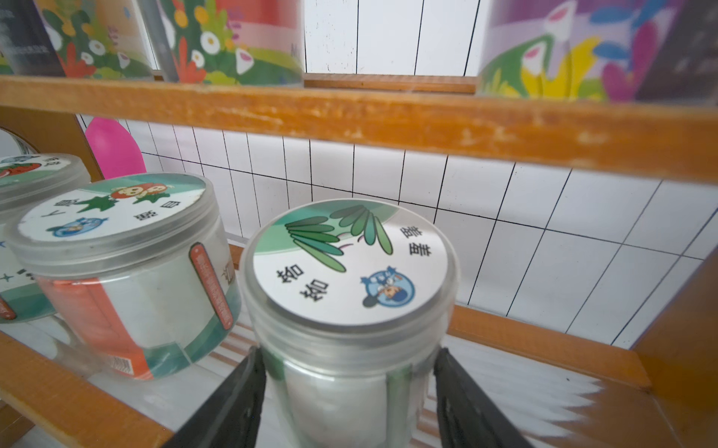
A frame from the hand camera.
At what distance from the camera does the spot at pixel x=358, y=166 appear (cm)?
39.6 cm.

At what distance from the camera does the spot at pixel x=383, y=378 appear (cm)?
8.2 cm.

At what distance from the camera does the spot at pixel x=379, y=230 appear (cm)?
11.1 cm.

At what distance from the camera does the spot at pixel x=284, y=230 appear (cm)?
11.0 cm.

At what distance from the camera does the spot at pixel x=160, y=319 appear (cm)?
12.8 cm.

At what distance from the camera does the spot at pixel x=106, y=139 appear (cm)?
41.9 cm.

